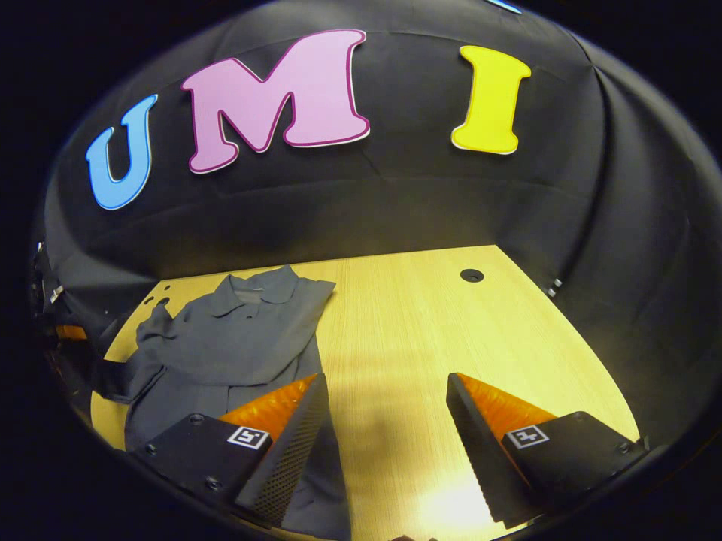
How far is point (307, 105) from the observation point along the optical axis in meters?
0.325

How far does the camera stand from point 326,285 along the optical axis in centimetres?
50.3

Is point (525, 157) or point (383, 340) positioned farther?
point (525, 157)

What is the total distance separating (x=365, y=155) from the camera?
0.419 meters

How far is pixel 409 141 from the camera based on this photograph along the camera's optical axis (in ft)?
1.320

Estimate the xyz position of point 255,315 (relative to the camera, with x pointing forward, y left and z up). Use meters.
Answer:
(0.464, 0.224, -0.104)

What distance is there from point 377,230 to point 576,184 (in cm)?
62.4

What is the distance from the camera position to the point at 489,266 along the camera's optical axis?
0.543 meters

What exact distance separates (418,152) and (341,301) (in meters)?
0.376

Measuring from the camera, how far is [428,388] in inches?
10.91

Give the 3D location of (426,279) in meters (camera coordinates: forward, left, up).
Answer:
(0.511, -0.143, -0.023)

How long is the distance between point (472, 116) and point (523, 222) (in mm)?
373

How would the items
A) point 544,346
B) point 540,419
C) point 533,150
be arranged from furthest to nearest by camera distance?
point 533,150, point 544,346, point 540,419

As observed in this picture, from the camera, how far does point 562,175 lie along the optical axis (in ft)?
1.441

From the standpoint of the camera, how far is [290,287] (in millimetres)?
536

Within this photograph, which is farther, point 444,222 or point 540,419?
point 444,222

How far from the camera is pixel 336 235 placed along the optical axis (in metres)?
0.565

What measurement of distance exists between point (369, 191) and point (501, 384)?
467 millimetres

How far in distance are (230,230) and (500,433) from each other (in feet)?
2.001

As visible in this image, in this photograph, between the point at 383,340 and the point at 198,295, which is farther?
the point at 198,295

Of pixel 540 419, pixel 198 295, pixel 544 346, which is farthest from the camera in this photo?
pixel 198 295

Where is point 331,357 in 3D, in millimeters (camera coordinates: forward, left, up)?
(348, 48, -151)

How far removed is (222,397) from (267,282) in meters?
0.340
